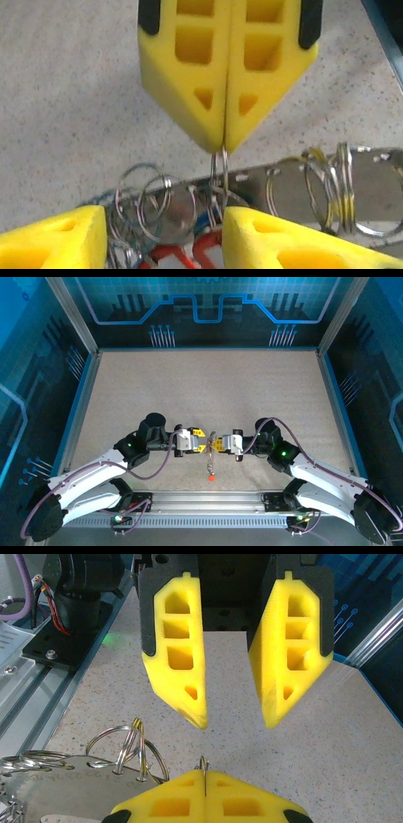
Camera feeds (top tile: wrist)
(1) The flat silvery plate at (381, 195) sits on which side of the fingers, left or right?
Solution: The flat silvery plate at (381, 195)? right.
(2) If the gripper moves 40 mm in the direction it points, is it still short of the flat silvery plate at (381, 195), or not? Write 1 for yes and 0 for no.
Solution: 0
